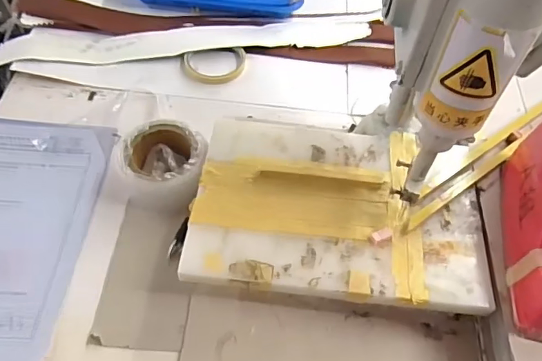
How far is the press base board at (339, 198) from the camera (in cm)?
48.7
